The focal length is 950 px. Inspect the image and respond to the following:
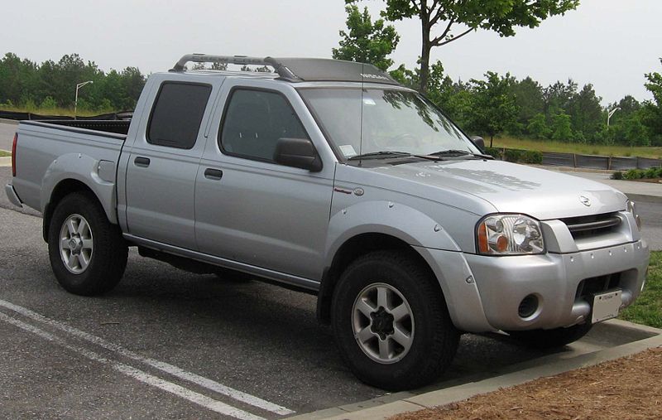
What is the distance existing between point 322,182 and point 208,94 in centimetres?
151

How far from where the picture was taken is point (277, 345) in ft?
22.7

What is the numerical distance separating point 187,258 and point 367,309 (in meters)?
2.02

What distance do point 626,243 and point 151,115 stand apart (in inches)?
150

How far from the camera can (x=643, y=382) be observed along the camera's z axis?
5.34 m

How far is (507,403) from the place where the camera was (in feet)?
16.2

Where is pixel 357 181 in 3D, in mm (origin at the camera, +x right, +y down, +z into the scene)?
(165, -178, 6016)

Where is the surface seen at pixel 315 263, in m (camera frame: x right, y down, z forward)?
(-0.10, 0.35, 6.22)

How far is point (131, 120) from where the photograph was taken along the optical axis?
306 inches

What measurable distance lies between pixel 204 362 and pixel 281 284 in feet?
2.49

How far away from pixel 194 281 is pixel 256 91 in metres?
2.83

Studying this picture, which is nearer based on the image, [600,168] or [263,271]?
[263,271]

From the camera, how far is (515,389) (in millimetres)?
5250

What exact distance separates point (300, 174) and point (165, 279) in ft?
10.7

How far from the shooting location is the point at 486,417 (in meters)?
4.71

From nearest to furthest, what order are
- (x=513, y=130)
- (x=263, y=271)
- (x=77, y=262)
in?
1. (x=263, y=271)
2. (x=77, y=262)
3. (x=513, y=130)

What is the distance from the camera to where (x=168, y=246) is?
7.32 m

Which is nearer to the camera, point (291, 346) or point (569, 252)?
point (569, 252)

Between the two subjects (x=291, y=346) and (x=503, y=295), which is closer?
(x=503, y=295)

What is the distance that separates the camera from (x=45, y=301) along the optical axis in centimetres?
791

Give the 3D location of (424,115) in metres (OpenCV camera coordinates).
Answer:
(0.70, -0.71, 7.16)

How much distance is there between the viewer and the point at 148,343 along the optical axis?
268 inches

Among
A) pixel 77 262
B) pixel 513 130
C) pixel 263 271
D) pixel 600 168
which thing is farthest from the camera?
pixel 513 130
